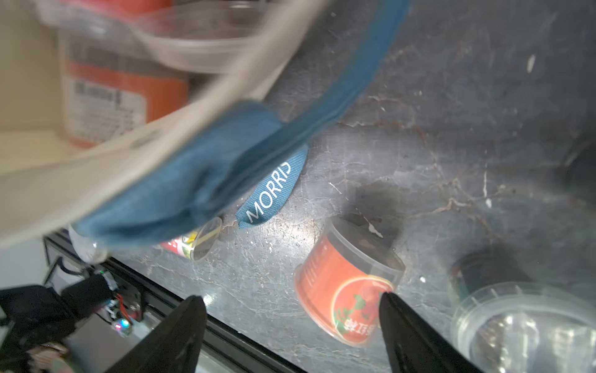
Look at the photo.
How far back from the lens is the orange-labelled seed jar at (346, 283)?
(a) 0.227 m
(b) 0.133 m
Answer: (b)
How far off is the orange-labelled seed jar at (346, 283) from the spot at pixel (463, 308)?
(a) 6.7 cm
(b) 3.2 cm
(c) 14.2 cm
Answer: (a)
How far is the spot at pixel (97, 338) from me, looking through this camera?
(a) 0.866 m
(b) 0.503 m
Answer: (b)
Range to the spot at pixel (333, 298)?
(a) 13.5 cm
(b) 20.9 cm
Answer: (a)
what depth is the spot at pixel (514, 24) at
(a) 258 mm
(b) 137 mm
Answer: (b)
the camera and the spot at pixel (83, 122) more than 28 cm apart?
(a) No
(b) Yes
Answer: (a)
